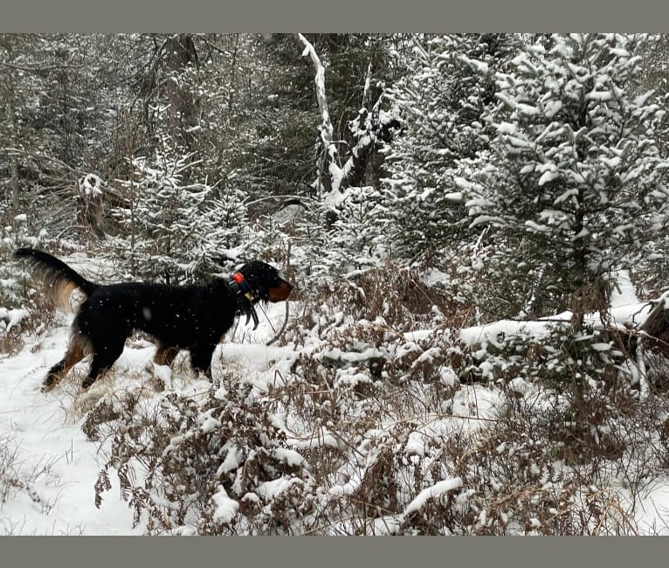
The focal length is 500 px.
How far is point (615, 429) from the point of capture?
3.17m

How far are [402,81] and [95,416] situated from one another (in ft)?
21.3

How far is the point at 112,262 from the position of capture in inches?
312

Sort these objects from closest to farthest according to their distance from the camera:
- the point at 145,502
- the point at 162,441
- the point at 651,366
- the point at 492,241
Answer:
1. the point at 145,502
2. the point at 162,441
3. the point at 651,366
4. the point at 492,241

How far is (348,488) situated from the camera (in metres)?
2.79

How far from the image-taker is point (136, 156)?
8.53 m

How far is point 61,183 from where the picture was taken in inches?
346

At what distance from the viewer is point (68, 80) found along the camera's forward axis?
40.1 ft

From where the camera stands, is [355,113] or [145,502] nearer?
[145,502]

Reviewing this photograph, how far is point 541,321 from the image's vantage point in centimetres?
369

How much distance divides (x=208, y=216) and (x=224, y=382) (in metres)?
4.61

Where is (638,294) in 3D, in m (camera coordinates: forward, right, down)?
(6.15, 3.72, 0.12)

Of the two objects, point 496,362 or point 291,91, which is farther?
point 291,91

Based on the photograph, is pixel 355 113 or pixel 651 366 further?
pixel 355 113

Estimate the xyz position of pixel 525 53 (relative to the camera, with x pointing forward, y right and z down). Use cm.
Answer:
(351, 133, -161)

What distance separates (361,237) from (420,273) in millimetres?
1083

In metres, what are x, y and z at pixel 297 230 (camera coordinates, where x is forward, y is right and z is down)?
(9.05, -0.67, -0.97)

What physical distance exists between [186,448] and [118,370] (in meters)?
2.36

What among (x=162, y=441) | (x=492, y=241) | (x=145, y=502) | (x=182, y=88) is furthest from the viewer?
(x=182, y=88)

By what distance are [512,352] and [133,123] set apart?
23.2 ft

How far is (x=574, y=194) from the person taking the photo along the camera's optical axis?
323 centimetres

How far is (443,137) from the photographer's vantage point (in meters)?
6.40

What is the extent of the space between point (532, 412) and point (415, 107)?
442cm
